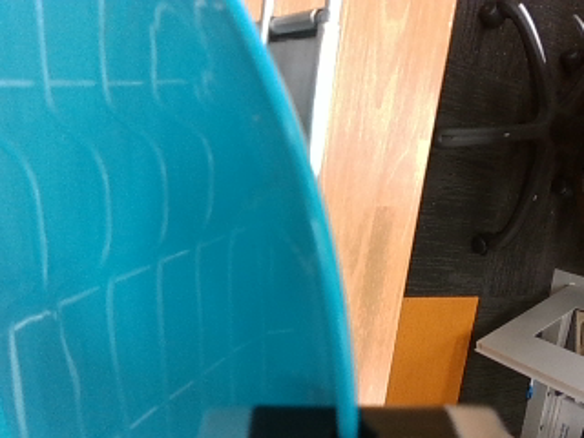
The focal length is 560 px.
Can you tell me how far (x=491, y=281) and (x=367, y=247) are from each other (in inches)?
53.05

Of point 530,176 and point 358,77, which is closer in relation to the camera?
point 358,77

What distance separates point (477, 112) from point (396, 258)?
1.17 m

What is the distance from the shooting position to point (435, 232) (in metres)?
1.43

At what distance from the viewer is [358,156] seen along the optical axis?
0.33 meters

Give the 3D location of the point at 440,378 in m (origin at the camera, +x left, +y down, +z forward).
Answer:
(-0.385, 0.445, 1.553)

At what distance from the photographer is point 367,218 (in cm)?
34.5

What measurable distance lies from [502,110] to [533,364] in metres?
0.66

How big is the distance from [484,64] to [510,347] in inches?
29.46

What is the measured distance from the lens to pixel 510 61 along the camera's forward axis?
1457 millimetres

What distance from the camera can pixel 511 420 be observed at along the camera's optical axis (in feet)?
5.84

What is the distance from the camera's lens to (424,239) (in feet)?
4.65

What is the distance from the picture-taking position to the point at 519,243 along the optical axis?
1.63 m

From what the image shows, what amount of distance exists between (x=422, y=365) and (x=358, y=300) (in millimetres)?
1237

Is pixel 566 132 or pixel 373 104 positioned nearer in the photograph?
pixel 373 104

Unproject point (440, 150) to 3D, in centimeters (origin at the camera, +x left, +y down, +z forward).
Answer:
(-34.5, -16.7, 138.5)

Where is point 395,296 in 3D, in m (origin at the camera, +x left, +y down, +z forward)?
(-0.062, 0.052, 0.371)

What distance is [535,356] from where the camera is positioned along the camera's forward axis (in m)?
1.47

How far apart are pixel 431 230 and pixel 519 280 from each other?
0.42 metres

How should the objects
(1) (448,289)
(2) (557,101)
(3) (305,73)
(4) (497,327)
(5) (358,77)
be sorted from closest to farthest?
1. (3) (305,73)
2. (5) (358,77)
3. (2) (557,101)
4. (1) (448,289)
5. (4) (497,327)

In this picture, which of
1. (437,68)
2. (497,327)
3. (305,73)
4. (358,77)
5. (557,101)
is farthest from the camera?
(497,327)

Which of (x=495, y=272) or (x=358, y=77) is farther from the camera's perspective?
(x=495, y=272)

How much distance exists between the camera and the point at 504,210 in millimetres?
1559
